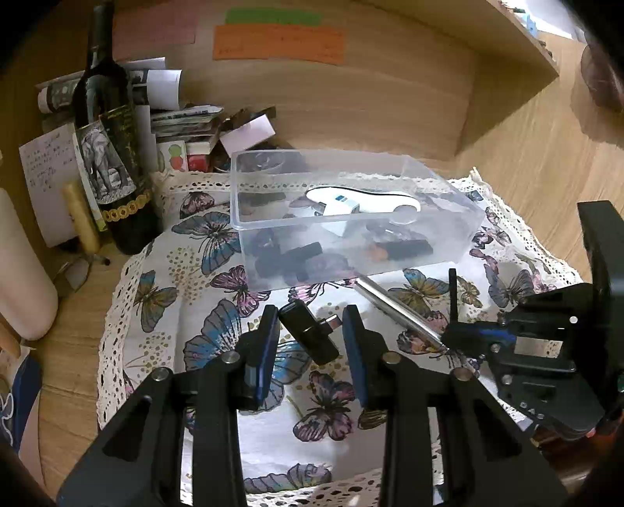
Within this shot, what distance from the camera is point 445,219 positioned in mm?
202

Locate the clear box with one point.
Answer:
[351, 219]

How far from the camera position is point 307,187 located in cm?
34.9

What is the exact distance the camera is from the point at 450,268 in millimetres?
249

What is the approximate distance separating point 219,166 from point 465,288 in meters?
0.340

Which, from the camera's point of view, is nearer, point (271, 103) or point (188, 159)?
point (188, 159)

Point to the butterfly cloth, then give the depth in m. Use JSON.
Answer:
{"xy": [163, 311], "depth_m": 0.170}

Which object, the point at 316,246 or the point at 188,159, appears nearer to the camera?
the point at 316,246

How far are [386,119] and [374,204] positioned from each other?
8.98 inches

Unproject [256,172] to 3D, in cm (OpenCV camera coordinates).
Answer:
(-7.2, -10.2, 29.3)

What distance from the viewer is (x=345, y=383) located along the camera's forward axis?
0.488 feet

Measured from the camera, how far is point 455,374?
0.208 feet

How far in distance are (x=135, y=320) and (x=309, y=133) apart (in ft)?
1.227

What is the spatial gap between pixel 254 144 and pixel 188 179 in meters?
0.100

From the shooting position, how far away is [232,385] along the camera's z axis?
6.9 cm

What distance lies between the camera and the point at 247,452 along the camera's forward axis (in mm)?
103

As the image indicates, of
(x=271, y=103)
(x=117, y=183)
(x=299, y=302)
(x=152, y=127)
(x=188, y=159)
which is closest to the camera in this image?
(x=299, y=302)

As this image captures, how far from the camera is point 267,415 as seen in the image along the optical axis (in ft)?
0.412

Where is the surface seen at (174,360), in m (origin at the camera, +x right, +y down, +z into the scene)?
(-0.098, 0.078, 0.138)
